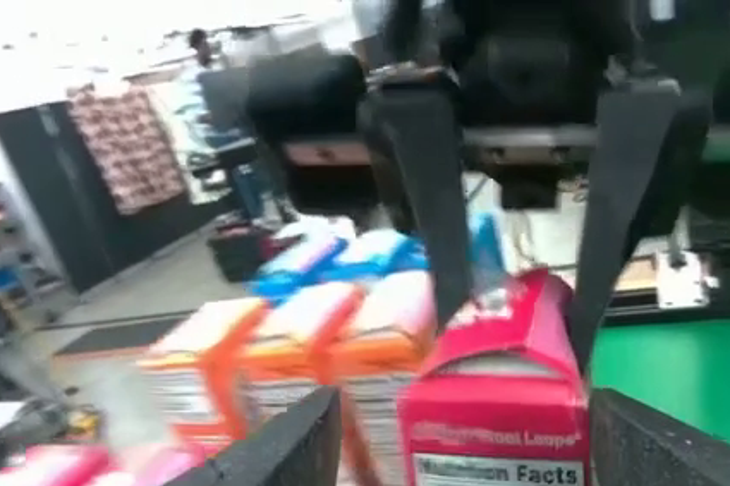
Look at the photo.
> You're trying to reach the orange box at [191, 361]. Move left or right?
Left
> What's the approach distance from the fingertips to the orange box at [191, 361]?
167 millimetres
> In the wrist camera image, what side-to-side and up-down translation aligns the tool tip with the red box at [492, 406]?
Right: 5 millimetres and up: 1 millimetre
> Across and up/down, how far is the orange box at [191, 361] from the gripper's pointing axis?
Left: 127 millimetres and down: 66 millimetres
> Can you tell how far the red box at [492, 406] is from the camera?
109 millimetres
